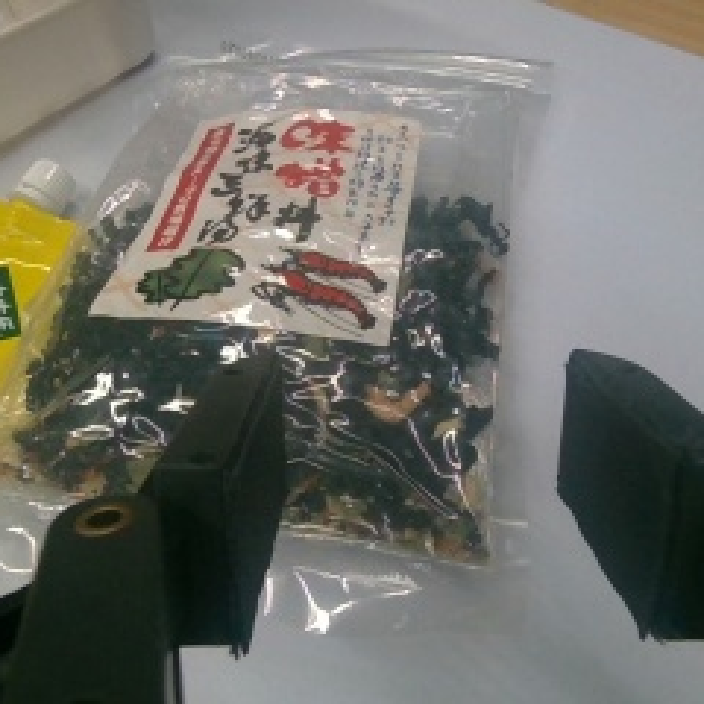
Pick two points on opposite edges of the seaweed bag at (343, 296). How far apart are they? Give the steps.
Real size ≈ 15.2 cm
Endpoints: (75, 267), (498, 313)
Size in pixels = √((498 - 75)² + (313 - 267)²) = 425 px
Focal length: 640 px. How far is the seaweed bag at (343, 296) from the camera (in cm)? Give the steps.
Distance from the camera = focal length × real size / size in pixels = 640 × 15.2 / 425 = 22.9 cm
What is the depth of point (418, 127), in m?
0.26
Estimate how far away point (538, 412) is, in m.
0.21
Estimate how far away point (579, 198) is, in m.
0.26
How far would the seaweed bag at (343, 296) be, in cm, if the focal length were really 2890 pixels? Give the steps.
Distance from the camera = focal length × real size / size in pixels = 2890 × 15.2 / 425 = 103.4 cm
